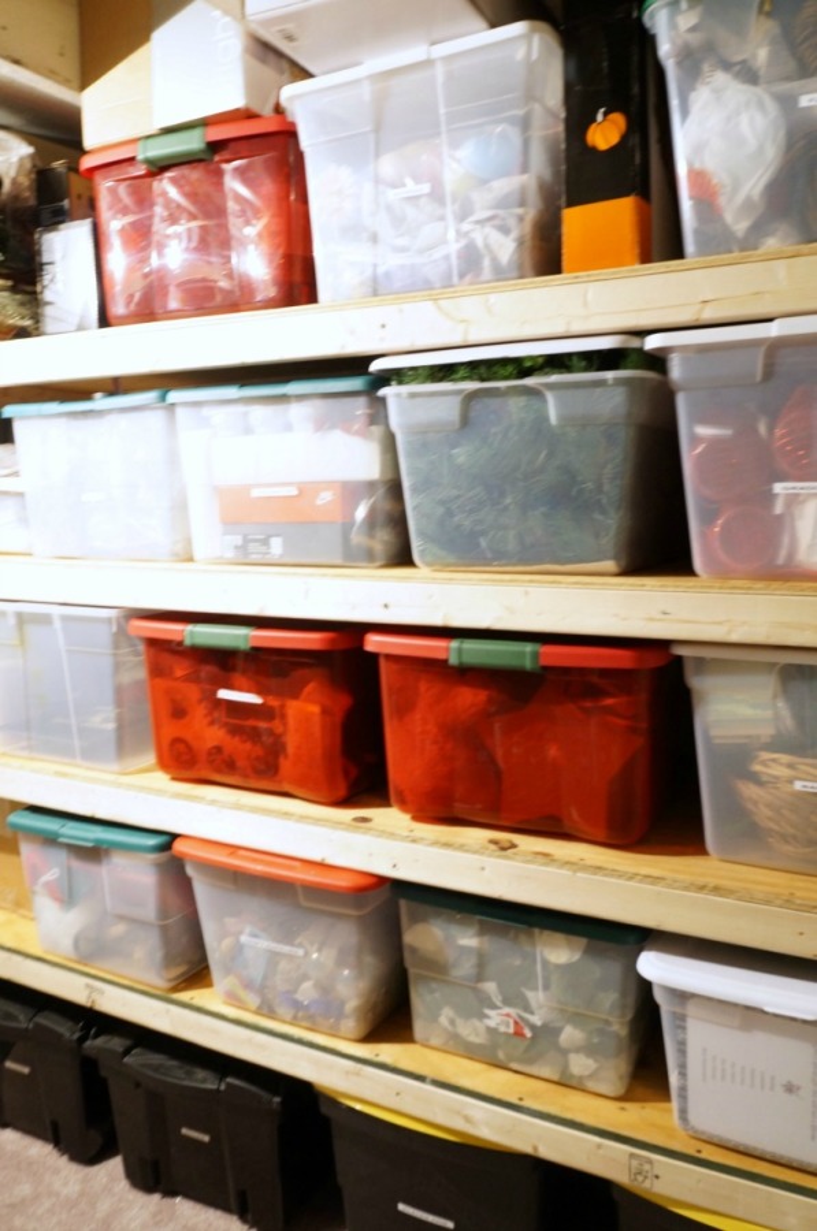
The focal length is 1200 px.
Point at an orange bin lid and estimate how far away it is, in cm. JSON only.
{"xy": [277, 867], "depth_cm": 206.0}
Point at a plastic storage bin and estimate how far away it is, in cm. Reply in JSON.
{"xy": [537, 457], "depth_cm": 181.1}
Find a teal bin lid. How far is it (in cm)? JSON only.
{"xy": [524, 914], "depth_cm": 193.0}
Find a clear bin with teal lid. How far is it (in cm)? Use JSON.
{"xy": [110, 896], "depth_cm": 230.0}
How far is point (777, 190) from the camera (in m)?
1.638
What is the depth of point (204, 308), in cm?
206.8
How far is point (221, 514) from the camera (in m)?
2.101
